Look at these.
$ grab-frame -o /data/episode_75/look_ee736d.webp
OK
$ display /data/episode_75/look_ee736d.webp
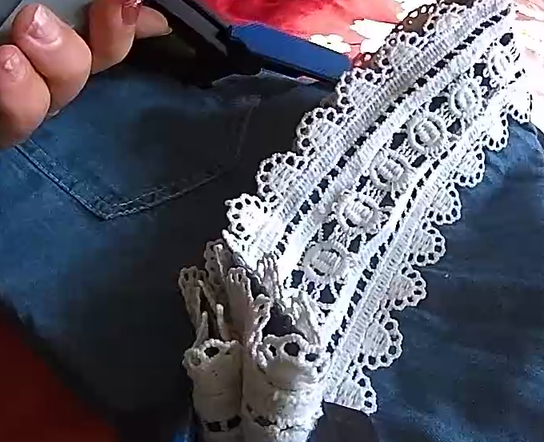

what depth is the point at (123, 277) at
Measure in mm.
158

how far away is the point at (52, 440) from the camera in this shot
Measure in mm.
140

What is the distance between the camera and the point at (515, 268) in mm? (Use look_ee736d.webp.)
156

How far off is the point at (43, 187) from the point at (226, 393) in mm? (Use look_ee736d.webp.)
121

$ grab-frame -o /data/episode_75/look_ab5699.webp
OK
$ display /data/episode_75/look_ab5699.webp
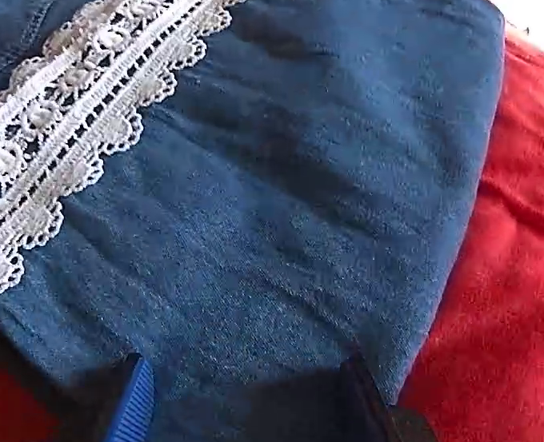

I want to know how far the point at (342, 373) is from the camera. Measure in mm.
110

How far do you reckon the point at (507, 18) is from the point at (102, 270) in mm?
284

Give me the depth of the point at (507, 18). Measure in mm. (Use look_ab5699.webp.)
271

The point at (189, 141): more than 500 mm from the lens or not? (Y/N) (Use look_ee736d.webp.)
N.

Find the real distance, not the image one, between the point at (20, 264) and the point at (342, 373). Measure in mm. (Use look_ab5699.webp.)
90

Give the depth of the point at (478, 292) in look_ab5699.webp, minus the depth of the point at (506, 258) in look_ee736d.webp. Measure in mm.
-26

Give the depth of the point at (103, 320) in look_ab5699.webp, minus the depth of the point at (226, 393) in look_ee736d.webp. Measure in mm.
23

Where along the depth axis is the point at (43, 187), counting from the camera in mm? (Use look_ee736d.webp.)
174

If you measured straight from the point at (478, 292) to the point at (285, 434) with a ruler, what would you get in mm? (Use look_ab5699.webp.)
69

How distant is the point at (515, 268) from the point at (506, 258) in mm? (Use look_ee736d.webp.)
5

